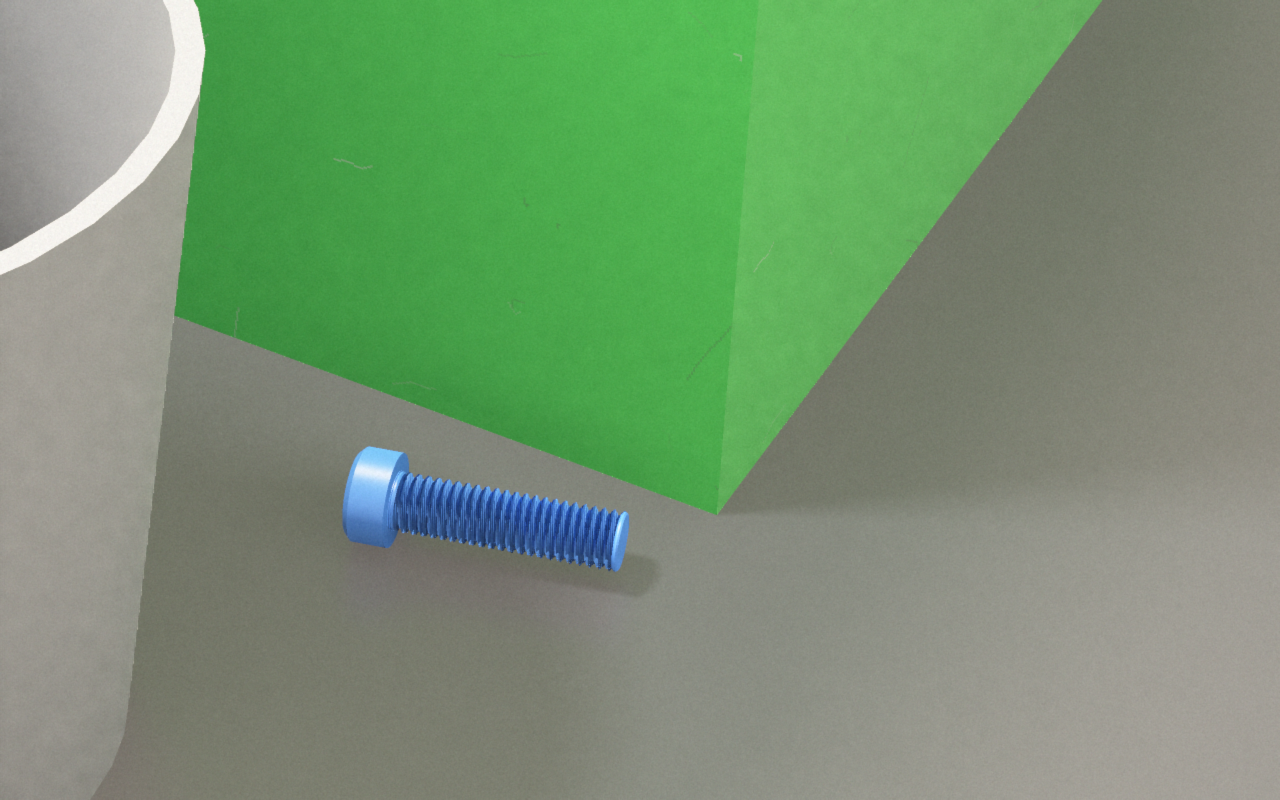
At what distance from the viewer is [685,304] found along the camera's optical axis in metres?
0.371

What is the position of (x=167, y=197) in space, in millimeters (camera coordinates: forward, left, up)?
(292, 47, 20)

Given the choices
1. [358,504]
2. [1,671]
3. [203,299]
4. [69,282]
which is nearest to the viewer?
[69,282]

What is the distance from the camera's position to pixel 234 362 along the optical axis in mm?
409

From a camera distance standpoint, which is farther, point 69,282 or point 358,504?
point 358,504

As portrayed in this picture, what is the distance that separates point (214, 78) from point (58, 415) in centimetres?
10.5

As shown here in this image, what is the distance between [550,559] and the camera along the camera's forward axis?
0.376 m

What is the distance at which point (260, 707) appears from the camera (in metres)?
0.358

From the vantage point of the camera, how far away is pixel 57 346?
284 mm

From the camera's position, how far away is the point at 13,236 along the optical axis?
1.141 ft

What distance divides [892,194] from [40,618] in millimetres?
153

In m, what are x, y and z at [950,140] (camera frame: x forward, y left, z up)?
(0.434, -0.046, 0.038)

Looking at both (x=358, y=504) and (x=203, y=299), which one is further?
(x=203, y=299)

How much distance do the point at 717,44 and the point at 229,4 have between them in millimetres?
70

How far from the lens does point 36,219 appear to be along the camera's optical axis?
344 mm

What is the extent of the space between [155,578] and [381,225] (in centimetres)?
5.5

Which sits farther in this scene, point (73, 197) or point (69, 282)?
point (73, 197)

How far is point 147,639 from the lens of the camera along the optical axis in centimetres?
36.7

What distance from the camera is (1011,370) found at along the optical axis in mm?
415

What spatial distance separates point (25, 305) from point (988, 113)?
0.208 metres

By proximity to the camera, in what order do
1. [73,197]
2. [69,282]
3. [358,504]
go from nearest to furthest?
[69,282] → [73,197] → [358,504]

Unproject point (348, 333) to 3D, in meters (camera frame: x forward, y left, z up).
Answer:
(0.402, 0.040, 0.009)

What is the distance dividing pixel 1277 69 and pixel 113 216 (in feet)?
0.829
